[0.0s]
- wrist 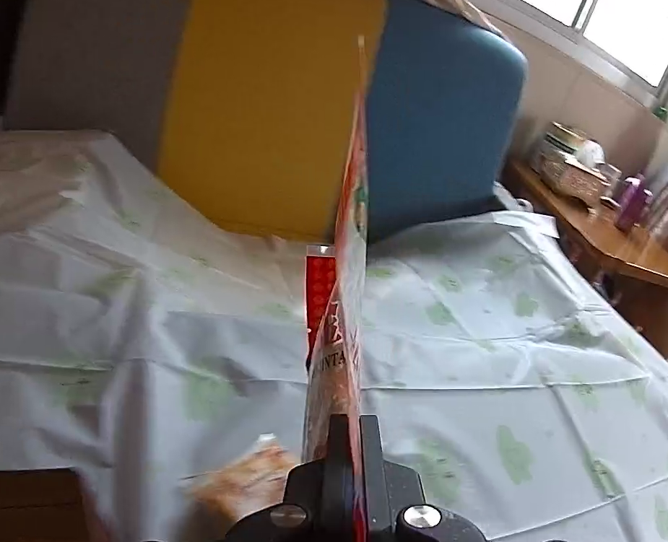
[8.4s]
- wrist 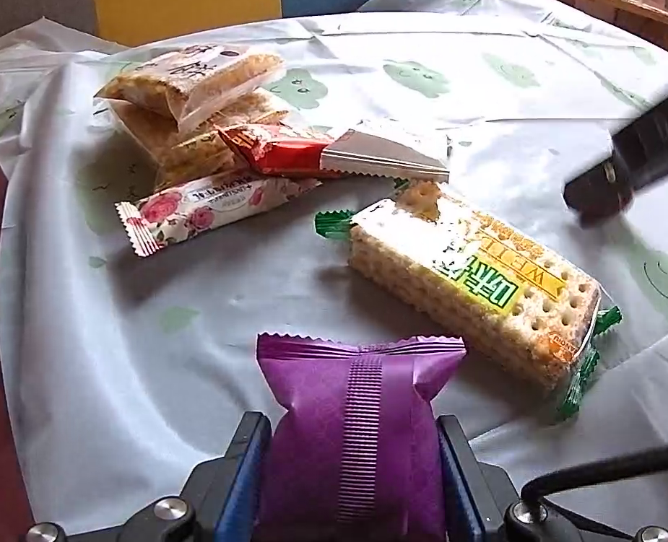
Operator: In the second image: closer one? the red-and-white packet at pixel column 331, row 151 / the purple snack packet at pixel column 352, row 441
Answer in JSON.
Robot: {"answer": "purple snack packet"}
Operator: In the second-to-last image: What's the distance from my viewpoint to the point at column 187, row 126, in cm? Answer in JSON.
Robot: {"answer_cm": 80.5}
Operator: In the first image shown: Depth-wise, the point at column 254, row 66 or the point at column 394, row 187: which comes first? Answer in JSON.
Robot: {"answer": "point at column 254, row 66"}
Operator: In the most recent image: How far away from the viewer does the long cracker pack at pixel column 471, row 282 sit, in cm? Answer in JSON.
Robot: {"answer_cm": 13.9}
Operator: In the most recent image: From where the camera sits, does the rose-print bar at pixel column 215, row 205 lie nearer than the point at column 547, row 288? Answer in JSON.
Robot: {"answer": false}
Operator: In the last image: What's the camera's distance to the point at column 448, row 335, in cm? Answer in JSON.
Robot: {"answer_cm": 14.6}
